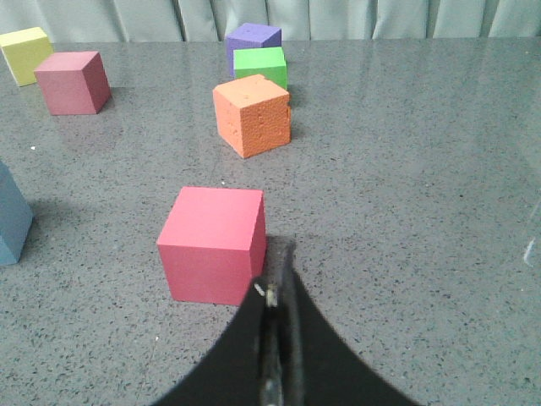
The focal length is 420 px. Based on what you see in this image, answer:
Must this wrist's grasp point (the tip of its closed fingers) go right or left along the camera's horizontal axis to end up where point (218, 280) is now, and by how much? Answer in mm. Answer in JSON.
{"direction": "left", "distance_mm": 37}

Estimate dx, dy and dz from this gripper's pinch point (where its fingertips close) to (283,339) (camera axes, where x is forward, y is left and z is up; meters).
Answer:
(-0.025, 0.000, 0.000)

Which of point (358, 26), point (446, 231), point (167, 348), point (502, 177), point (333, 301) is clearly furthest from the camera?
point (358, 26)

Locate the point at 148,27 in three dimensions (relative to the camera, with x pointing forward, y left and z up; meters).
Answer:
(0.730, 0.208, 0.288)

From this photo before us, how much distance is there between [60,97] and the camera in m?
0.524

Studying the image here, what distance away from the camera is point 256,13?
704 mm

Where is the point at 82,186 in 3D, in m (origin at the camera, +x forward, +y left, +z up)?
(0.420, 0.186, 0.007)

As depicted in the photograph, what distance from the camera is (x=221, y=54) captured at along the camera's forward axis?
2.245ft

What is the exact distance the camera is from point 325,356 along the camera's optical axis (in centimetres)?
7.4

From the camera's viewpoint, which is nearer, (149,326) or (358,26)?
(149,326)

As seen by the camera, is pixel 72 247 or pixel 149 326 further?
pixel 72 247

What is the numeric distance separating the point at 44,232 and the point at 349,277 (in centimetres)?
26.6

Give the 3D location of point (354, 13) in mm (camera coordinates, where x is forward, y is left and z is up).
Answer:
(696, -144, 297)

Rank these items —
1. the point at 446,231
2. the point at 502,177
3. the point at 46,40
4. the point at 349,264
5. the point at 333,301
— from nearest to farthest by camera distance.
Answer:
1. the point at 333,301
2. the point at 349,264
3. the point at 446,231
4. the point at 502,177
5. the point at 46,40

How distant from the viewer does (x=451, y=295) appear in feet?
0.986

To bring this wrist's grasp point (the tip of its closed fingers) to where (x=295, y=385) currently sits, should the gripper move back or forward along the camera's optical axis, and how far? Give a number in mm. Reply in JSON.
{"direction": "back", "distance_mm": 49}

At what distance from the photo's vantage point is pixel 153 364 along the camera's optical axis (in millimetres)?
269

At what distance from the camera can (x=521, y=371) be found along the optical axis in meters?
0.256

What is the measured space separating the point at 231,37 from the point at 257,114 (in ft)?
0.667

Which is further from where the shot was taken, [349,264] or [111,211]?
[111,211]

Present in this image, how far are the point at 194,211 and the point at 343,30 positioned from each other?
542 millimetres

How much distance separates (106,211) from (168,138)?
13.1 centimetres

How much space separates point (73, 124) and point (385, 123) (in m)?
0.382

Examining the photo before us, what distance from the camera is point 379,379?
67mm

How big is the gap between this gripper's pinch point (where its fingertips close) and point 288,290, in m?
0.018

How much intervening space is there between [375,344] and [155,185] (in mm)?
255

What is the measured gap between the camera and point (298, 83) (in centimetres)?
58.9
